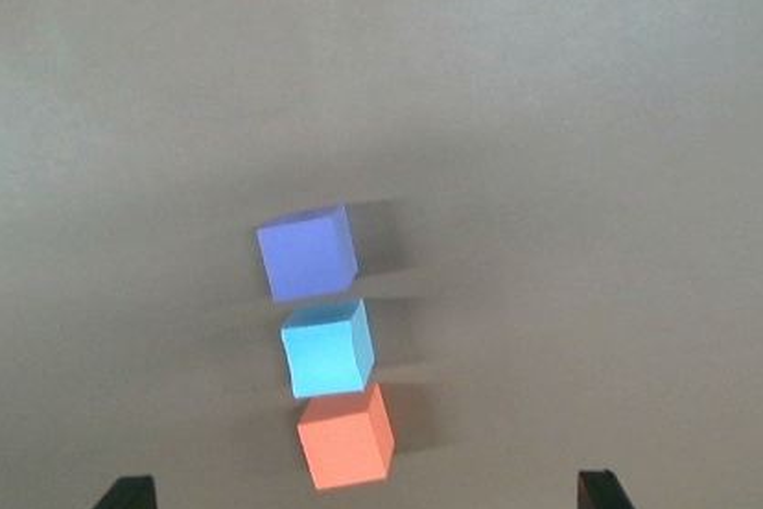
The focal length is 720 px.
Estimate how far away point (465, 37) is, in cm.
57.0
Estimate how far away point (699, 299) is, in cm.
59.9
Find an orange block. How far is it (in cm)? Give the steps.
Pixel: (347, 437)
Edges: (304, 449), (390, 428)
Size in pixels = √((390 − 304)² + (449 − 428)²) = 89 px
Physical size ≈ 7.5 cm
Distance = focal length × physical size / size in pixels = 720 × 7.5 / 89 = 60.7 cm
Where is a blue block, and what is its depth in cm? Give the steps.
Pixel: (327, 336)
Edges: (287, 358), (371, 341)
Size in pixels = √((371 − 287)² + (358 − 341)²) = 86 px
Physical size ≈ 7.1 cm
Distance = focal length × physical size / size in pixels = 720 × 7.1 / 86 = 59.4 cm
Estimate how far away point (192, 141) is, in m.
0.61
